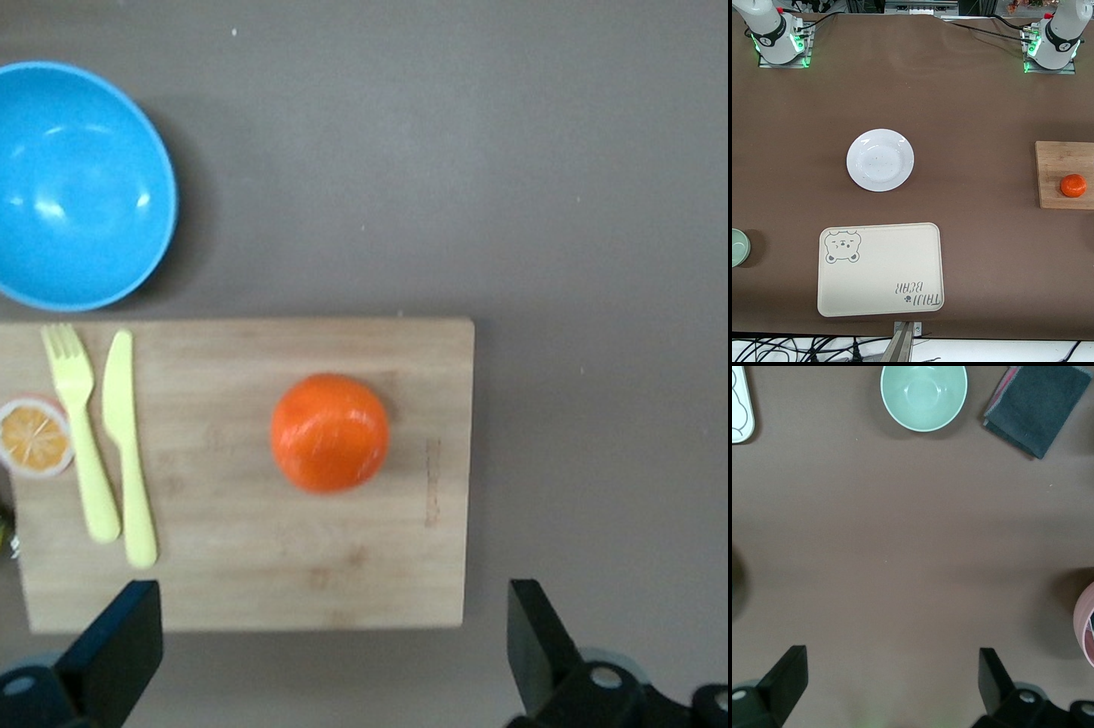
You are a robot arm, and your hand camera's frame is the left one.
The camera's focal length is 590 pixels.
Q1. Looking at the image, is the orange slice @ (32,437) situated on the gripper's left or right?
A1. Left

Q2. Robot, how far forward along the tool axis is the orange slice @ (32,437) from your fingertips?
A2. About 9.4 inches

